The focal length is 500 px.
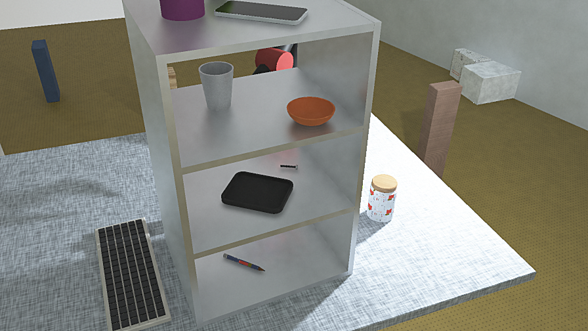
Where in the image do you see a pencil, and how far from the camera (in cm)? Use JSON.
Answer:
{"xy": [243, 262], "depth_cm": 119.7}

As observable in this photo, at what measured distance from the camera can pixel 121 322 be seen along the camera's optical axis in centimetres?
105.7

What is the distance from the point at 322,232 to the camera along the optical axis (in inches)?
50.44

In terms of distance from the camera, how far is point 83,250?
1256mm

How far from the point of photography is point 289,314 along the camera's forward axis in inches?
43.33

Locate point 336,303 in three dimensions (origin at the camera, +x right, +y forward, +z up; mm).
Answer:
(98, 1129, -313)

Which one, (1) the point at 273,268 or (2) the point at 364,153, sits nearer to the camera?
(2) the point at 364,153

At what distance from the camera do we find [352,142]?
1.020 meters

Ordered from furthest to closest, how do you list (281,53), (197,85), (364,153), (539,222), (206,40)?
(539,222)
(281,53)
(197,85)
(364,153)
(206,40)

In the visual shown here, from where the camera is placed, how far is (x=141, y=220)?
52.20 inches

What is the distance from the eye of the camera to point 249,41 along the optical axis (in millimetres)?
769

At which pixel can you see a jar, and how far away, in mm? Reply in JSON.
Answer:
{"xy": [382, 198], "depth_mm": 1304}

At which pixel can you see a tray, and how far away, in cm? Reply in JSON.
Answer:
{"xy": [257, 192], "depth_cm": 110.5}

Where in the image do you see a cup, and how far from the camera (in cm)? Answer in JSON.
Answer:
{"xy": [217, 84], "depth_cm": 96.0}

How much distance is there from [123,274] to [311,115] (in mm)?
594

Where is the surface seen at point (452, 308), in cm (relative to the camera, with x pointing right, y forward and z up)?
(69.0, 216.0, -62.2)

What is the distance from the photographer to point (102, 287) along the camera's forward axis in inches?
45.53

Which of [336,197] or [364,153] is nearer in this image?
[364,153]

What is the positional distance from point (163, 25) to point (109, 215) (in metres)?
0.721

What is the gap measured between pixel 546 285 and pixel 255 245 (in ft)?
5.430

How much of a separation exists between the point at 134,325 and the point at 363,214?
659 mm
